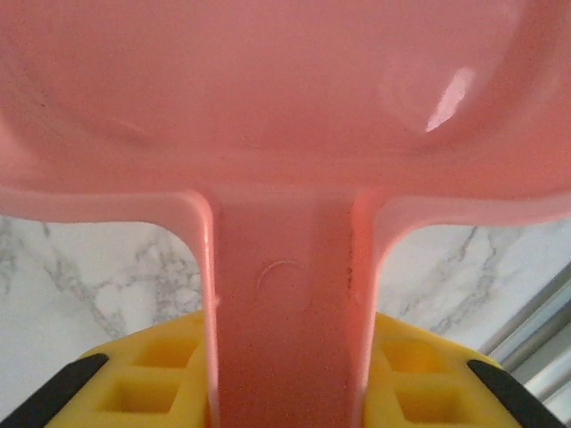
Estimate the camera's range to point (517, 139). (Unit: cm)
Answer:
About 6.9 centimetres from the camera.
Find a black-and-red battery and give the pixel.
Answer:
I don't see any black-and-red battery in this image.
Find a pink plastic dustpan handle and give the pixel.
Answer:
(285, 295)
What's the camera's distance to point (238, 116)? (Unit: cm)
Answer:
About 7.8 centimetres from the camera.
